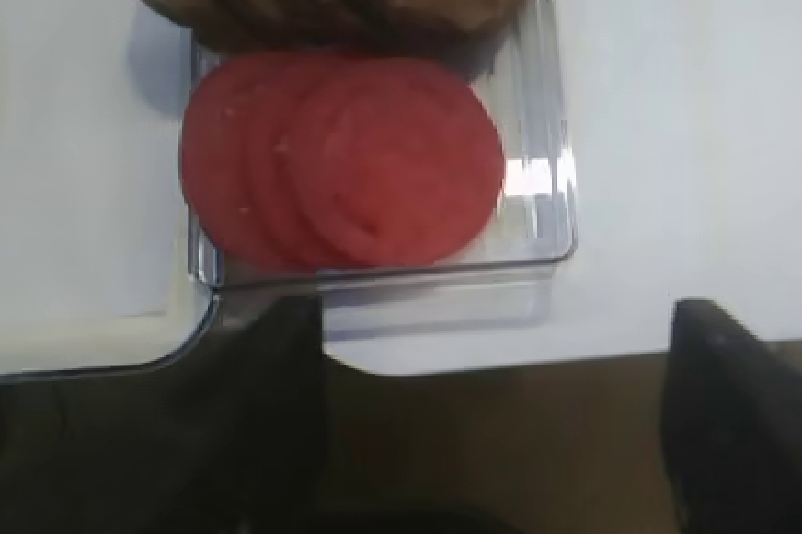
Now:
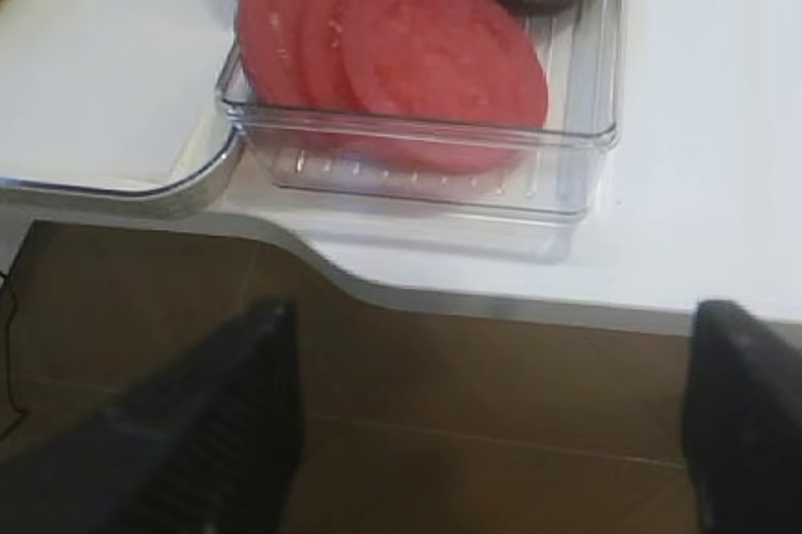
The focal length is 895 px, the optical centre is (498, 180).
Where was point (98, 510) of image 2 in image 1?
on the gripper
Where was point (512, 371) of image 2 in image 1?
hidden
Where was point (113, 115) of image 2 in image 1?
[91, 248]
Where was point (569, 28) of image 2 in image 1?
[506, 45]
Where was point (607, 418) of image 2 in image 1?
hidden
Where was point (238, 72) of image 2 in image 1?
[203, 241]
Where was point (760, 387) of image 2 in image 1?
on the gripper
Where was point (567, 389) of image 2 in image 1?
hidden
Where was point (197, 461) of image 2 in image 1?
on the gripper
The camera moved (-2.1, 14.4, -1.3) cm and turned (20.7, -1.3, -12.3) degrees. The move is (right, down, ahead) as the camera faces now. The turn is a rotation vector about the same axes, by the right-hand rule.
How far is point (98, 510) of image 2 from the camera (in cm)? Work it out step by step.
In image 1: it moves with the camera, so can't triangulate
Estimated depth ≈ 6.7 cm
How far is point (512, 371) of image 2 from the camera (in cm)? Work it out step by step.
In image 1: hidden, so can't triangulate
Estimated depth ≈ 118.7 cm
